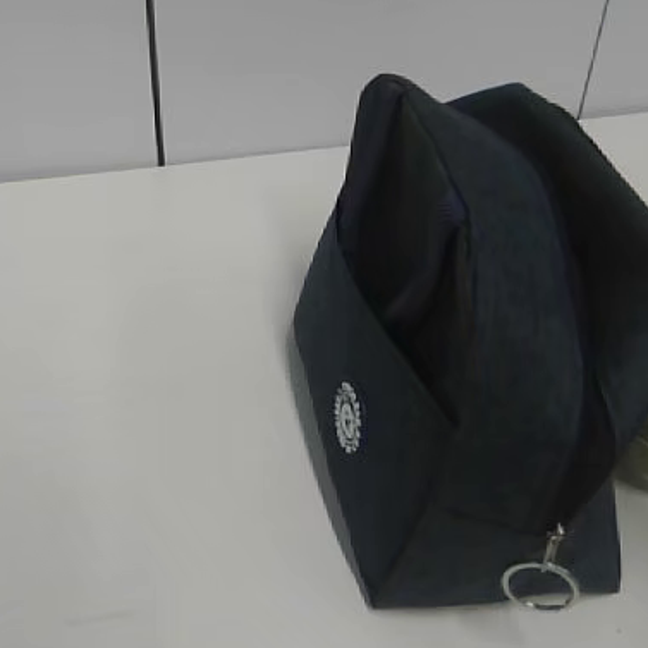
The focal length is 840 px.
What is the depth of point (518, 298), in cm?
31.0
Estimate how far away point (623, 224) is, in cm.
31.7
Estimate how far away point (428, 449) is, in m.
0.330
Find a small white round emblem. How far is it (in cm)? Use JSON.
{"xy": [344, 411], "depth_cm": 39.9}
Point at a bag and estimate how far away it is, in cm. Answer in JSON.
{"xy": [494, 320], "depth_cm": 30.5}
